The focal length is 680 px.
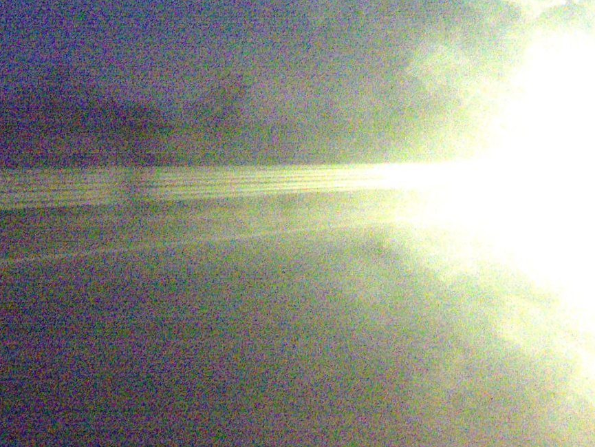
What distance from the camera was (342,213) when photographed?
1625 cm

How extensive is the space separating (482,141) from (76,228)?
22.9 meters

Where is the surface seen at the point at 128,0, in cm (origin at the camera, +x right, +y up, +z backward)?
(-44, 56, -171)

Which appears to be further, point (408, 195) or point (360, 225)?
point (408, 195)

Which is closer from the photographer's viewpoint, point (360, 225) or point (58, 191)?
point (58, 191)

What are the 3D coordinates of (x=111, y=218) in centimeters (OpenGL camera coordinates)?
(-378, 7, -1364)

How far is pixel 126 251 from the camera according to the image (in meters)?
9.69

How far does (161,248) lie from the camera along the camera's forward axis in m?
10.2

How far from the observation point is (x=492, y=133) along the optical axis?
32.5 m

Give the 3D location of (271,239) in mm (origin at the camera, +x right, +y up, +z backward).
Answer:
(-441, -254, -11498)

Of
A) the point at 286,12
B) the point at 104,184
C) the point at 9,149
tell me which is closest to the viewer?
the point at 286,12

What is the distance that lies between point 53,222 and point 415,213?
857 centimetres

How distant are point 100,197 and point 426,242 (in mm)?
6339

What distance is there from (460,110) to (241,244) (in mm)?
21382

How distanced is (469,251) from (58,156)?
10393mm

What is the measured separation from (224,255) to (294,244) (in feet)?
5.47

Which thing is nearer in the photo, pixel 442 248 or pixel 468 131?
pixel 442 248

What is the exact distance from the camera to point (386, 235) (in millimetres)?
12420

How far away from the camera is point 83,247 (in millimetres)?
9953

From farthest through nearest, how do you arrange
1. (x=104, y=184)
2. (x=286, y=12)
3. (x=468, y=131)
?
(x=468, y=131), (x=104, y=184), (x=286, y=12)

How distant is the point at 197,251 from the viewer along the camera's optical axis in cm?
994

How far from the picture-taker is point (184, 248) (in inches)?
403

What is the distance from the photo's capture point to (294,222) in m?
14.3
